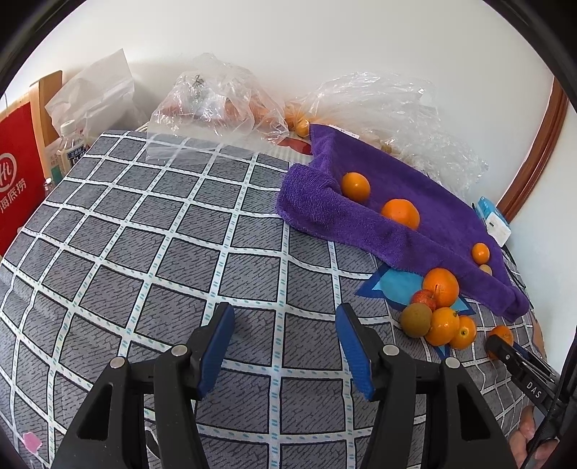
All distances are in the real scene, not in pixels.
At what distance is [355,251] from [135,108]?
1.614ft

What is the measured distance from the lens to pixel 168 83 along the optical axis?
1.115 ft

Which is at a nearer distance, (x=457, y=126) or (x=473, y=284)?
(x=473, y=284)

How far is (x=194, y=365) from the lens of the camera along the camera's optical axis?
0.217ft

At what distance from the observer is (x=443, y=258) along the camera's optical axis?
0.176 metres

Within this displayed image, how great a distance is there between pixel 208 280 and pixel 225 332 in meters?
0.046

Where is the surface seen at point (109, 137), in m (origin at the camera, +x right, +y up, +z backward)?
(-0.217, 0.139, -0.182)

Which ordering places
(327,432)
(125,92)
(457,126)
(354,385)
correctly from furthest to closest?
(457,126) → (125,92) → (354,385) → (327,432)

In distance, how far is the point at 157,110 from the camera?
0.200 m

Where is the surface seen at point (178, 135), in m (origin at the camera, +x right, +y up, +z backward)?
(-0.125, 0.135, -0.214)

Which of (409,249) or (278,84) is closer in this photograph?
(409,249)

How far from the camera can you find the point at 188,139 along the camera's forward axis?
216mm

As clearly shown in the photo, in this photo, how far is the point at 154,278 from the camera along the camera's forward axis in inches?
4.75

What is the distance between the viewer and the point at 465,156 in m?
0.325

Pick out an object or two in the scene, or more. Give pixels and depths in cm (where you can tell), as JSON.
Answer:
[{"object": "red bag", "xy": [17, 173]}, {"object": "towel", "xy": [397, 201], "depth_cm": 19.2}, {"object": "bottle", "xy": [71, 144]}]

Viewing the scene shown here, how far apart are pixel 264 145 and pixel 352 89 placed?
236 millimetres

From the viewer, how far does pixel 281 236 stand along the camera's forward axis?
0.167 metres

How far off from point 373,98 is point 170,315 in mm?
453
